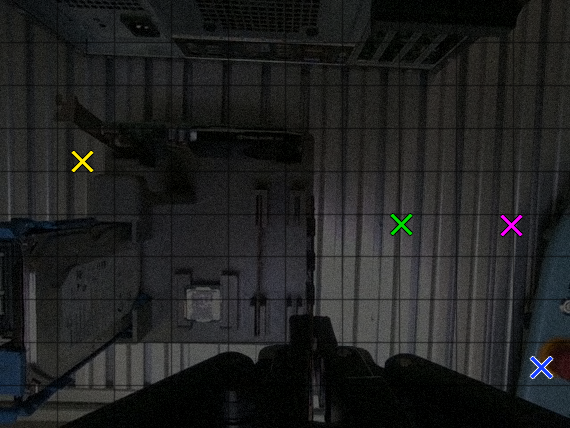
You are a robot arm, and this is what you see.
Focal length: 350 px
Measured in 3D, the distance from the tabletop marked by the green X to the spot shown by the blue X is 18.9 centimetres.
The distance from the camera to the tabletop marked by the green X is 35.8 centimetres.
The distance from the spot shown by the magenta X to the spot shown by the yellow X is 44.2 centimetres.
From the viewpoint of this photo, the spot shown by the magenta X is 36.0 centimetres away.
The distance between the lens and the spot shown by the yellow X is 35.2 centimetres.
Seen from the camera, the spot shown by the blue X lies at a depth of 33.3 centimetres.
